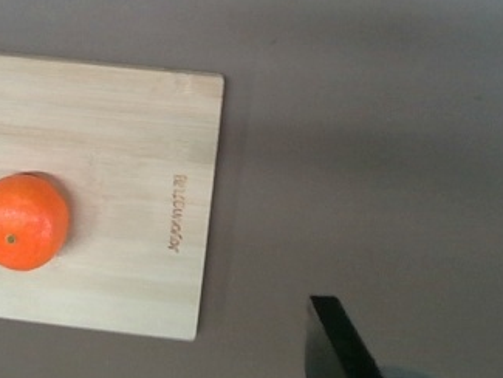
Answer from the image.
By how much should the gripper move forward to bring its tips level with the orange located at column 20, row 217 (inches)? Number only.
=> 11.2
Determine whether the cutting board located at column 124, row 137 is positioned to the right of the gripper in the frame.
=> nope
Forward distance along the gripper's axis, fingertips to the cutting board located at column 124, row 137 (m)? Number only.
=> 0.325
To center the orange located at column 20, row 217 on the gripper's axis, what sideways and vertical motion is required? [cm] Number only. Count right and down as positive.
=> [-10.2, 5.1]
